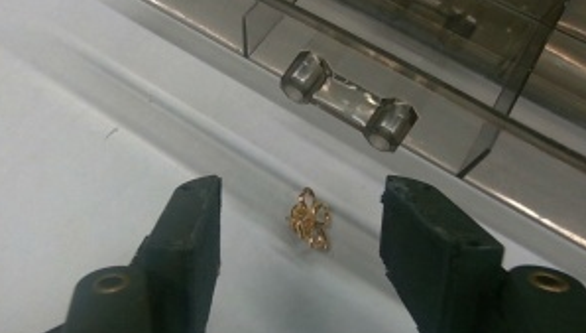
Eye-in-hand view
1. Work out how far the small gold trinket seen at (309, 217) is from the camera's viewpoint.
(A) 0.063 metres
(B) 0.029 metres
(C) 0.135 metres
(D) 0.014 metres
(C) 0.135 metres
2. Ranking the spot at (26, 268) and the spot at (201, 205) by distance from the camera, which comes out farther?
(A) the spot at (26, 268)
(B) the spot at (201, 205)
(A) the spot at (26, 268)
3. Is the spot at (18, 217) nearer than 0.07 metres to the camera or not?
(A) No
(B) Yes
(A) No
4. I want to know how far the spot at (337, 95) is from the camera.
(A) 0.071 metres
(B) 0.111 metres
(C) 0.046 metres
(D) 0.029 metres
(B) 0.111 metres
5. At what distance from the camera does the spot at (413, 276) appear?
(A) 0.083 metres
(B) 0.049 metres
(A) 0.083 metres
